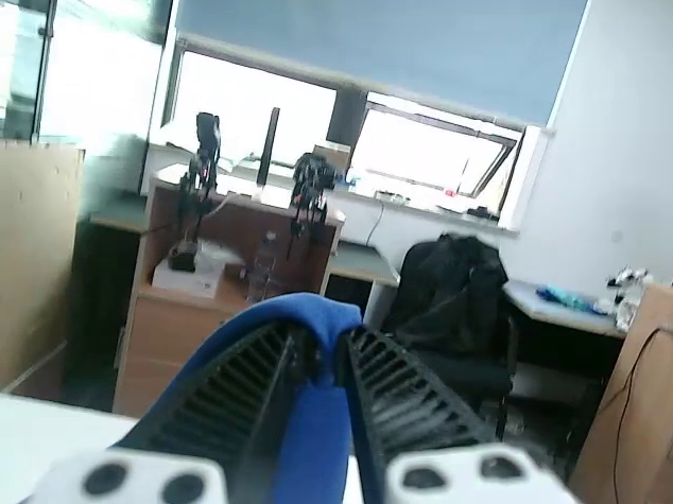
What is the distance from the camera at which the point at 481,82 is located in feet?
7.614

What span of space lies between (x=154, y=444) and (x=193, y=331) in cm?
147.0

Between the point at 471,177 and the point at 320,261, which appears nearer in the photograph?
the point at 320,261

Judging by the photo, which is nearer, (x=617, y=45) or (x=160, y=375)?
(x=160, y=375)

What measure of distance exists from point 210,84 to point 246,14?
0.369 meters

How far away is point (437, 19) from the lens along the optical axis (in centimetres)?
225.9

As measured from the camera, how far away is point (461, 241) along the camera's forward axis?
2101mm

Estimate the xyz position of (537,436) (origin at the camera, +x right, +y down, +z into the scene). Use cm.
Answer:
(90.9, 83.5, 215.2)

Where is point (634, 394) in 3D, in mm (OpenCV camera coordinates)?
(1071, 512, 1702)

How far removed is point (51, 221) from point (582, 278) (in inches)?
96.29

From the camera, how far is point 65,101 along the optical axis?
1516mm

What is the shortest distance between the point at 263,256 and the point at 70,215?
0.661 m

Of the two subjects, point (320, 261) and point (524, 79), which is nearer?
point (320, 261)

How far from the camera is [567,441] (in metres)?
2.145

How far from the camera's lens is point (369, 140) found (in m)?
2.457

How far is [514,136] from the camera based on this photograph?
8.043 ft

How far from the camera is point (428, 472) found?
0.074 meters

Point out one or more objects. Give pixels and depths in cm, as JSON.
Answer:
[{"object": "black backpack", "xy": [449, 298], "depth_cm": 203.2}]
